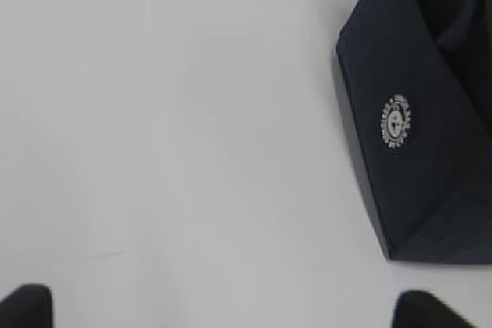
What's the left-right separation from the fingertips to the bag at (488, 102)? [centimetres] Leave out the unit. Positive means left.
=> -13.6
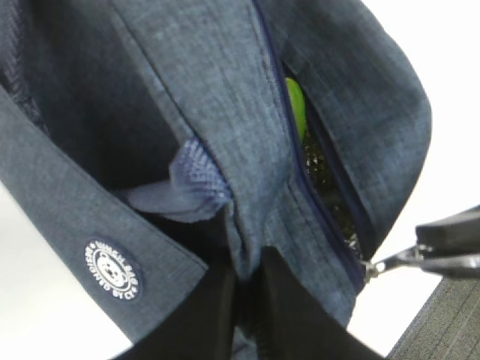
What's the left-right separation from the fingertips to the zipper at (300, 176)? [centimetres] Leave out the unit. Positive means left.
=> -1.7
